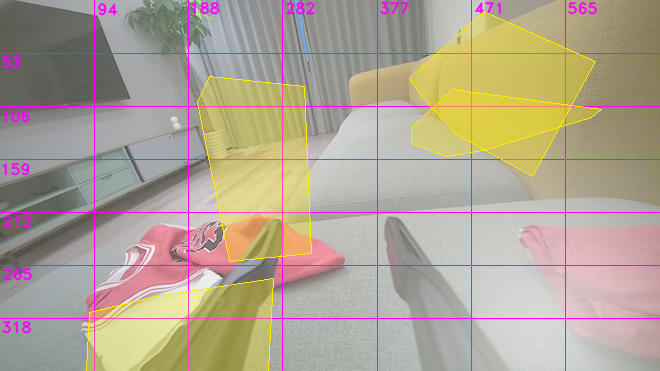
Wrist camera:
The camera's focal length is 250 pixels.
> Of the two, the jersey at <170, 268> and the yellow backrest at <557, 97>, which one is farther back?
the yellow backrest
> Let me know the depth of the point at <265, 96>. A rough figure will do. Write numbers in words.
three hundred fifty-three centimetres
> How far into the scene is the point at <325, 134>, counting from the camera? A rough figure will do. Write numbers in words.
three hundred fifty-one centimetres
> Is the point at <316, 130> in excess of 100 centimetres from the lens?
yes
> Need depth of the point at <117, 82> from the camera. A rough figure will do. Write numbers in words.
two hundred twenty-two centimetres
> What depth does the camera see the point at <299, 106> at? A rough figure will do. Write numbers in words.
three hundred fifty-three centimetres
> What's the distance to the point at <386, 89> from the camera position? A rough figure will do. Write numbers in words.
two hundred forty-eight centimetres
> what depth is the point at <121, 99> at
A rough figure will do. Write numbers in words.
two hundred twenty-five centimetres
